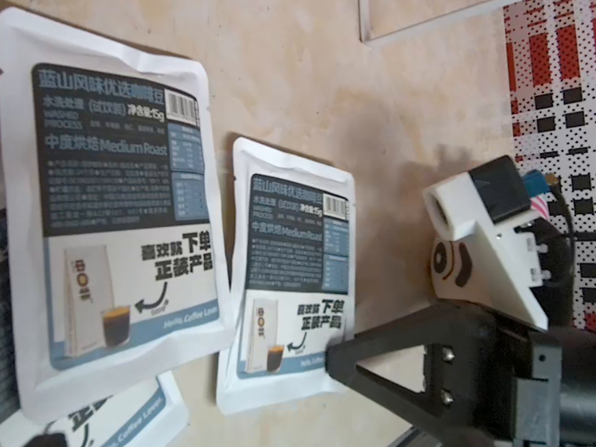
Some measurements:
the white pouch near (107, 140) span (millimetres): 122
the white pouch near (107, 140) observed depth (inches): 6.6
